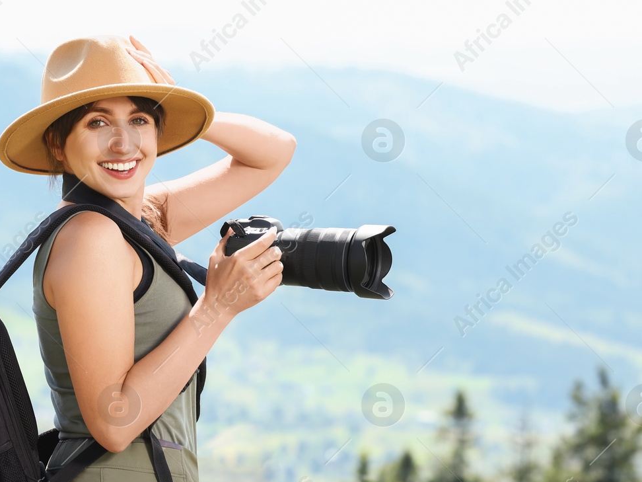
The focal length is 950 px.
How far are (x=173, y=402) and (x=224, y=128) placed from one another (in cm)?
64

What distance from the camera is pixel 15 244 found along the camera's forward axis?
153 inches

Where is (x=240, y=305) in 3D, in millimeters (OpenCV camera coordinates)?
(-135, 107, 1578)

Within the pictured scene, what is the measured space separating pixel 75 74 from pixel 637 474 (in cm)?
2941

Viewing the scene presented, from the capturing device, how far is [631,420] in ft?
93.0

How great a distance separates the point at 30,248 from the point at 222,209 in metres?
0.68

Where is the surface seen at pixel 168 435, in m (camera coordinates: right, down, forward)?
(-0.28, 0.35, 1.70)

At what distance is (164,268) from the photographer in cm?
166

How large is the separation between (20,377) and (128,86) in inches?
21.2

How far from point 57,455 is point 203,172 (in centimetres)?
80

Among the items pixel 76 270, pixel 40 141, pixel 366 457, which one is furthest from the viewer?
pixel 366 457

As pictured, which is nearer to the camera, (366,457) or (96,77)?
(96,77)

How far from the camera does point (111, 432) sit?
1.54 metres

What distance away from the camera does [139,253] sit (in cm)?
162

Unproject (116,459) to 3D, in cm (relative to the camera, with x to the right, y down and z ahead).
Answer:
(-35, 38, 162)

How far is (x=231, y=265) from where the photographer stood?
1.61 metres

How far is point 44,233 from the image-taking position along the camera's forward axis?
5.17 ft

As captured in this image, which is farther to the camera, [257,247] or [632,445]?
[632,445]

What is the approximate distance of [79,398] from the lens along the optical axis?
155 centimetres

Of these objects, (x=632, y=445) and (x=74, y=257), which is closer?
(x=74, y=257)

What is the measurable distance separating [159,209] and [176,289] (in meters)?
0.49

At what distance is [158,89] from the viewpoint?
1.70 m

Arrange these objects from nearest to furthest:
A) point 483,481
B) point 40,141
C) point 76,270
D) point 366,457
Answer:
1. point 76,270
2. point 40,141
3. point 366,457
4. point 483,481
